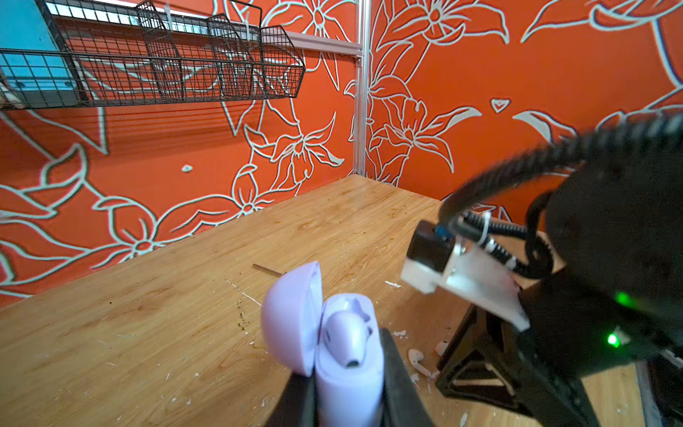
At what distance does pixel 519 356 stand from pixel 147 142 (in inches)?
24.66

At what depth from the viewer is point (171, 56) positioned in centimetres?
44.8

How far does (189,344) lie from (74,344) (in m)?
0.154

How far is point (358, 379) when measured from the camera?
0.203ft

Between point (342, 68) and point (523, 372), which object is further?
point (342, 68)

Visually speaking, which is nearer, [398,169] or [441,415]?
[441,415]

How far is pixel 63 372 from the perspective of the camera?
0.286m

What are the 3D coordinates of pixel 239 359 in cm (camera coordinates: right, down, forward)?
(-13.6, 18.1, 30.0)

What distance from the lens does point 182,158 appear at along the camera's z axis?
0.519 m

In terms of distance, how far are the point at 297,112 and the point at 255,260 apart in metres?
0.426

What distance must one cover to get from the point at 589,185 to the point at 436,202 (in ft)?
2.002

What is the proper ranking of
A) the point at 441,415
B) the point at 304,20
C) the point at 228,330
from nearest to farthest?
the point at 441,415, the point at 228,330, the point at 304,20

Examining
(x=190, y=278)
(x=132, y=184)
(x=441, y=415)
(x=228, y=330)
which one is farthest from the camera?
(x=132, y=184)

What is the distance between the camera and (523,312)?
0.168m

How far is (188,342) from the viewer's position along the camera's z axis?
0.320 meters

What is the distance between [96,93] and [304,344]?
567 millimetres

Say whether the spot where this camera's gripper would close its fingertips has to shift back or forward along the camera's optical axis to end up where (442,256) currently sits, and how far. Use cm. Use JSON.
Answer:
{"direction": "forward", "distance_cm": 8.8}

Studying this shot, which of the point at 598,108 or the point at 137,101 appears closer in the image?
the point at 137,101

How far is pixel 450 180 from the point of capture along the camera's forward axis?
0.751 meters

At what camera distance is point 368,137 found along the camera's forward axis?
91.4 cm

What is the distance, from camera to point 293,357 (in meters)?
0.065

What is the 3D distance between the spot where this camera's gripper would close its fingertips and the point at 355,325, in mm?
31

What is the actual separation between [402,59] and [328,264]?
2.069ft

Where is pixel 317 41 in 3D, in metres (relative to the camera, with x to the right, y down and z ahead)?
(-0.082, -0.423, 0.662)

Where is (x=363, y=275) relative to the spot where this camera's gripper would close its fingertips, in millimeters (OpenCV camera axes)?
(30, 67, 340)

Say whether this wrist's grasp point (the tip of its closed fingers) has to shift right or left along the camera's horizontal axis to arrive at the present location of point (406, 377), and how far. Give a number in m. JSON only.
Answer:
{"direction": "right", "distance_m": 0.019}

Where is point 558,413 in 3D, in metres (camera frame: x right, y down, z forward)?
(0.125, 0.115, 0.141)
